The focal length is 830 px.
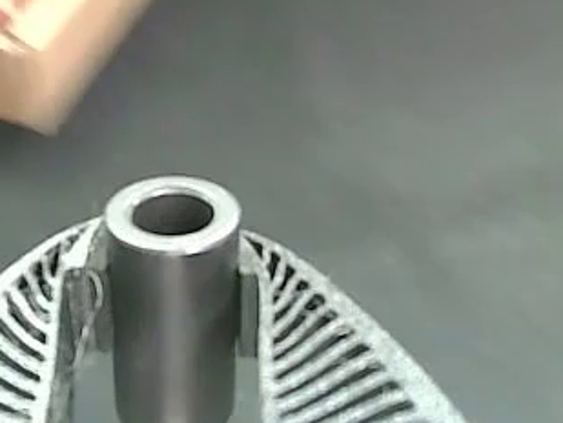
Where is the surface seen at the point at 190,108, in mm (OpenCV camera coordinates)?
(-32, -36, 292)

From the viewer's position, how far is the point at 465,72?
0.309 m

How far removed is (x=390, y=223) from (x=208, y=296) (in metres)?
0.155

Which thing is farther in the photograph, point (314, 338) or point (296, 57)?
point (296, 57)

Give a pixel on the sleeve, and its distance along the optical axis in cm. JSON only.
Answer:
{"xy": [172, 325], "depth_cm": 12.2}

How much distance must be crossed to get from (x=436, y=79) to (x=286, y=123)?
2.33 inches

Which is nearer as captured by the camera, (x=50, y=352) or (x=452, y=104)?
(x=50, y=352)

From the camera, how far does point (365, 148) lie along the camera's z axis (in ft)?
0.937

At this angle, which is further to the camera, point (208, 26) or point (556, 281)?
point (208, 26)

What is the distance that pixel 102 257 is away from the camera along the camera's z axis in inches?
4.89

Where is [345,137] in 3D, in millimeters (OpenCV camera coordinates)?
(22, -25, 288)

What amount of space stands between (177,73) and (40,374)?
0.709 feet

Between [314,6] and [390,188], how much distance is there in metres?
0.091

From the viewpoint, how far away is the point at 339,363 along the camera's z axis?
0.344 feet

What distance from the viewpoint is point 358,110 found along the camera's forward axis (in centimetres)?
29.5

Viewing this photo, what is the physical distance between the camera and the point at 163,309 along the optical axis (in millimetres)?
120

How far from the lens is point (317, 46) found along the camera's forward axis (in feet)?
1.029

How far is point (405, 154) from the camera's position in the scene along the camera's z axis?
28.6cm
